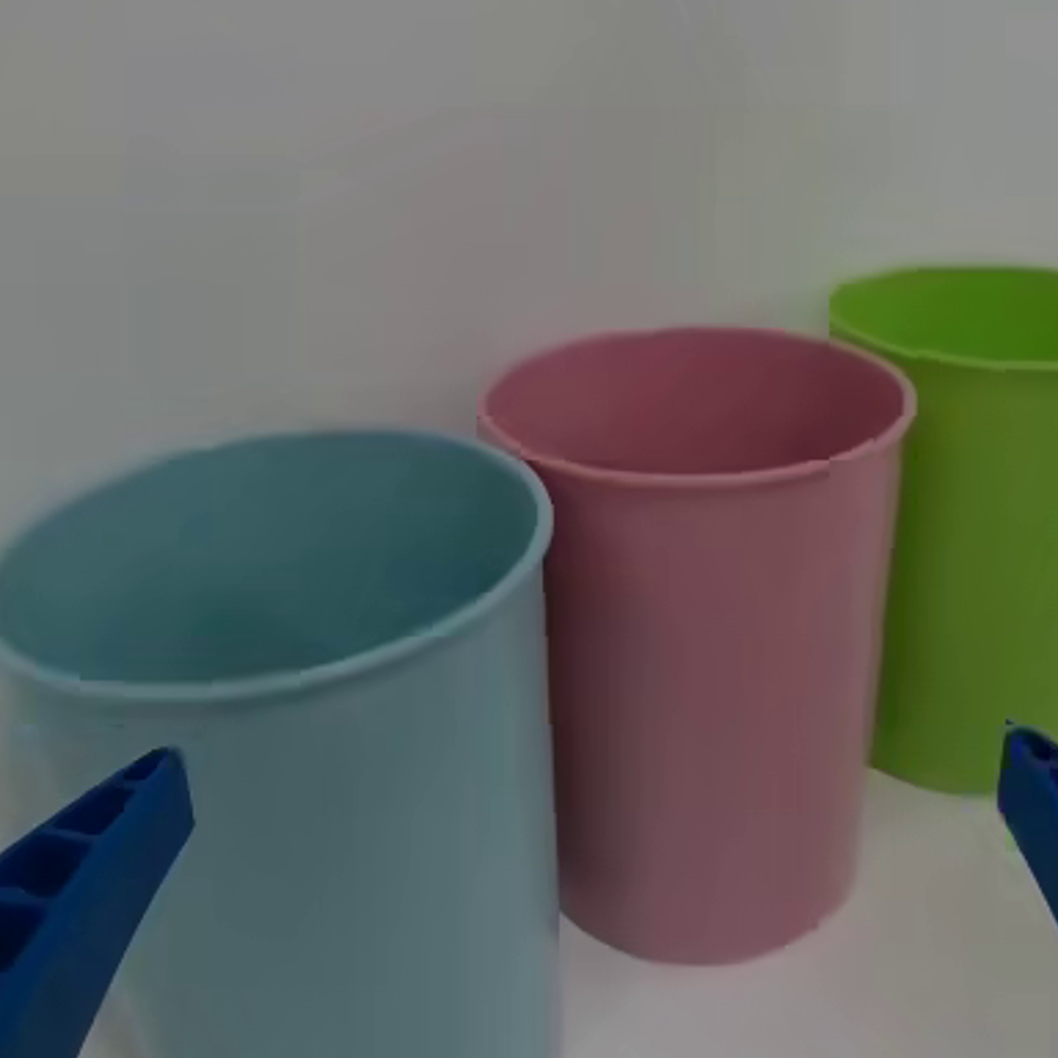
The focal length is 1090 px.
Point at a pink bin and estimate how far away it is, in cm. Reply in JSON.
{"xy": [717, 579], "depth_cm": 35.3}
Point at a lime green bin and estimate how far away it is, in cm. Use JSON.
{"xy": [1034, 450], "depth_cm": 44.0}
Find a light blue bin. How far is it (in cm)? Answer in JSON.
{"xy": [354, 965], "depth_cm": 29.0}
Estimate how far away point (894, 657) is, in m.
0.504
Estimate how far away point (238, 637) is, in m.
0.381
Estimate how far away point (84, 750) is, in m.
0.255
